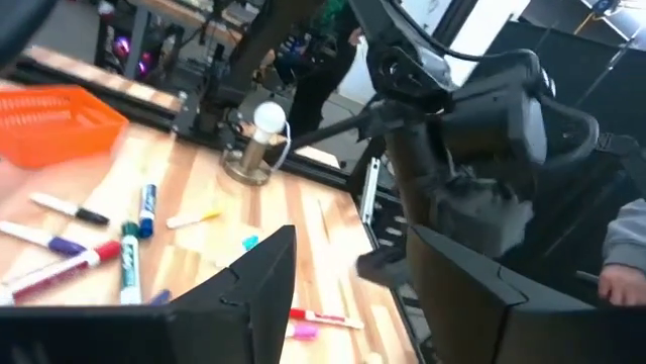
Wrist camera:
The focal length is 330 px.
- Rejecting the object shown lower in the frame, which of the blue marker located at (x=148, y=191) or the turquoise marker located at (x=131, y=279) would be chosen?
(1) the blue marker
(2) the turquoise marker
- 1
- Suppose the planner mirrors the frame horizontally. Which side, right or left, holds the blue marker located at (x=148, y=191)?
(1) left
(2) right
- 2
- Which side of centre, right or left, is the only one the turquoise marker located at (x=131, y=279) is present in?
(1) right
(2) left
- 2
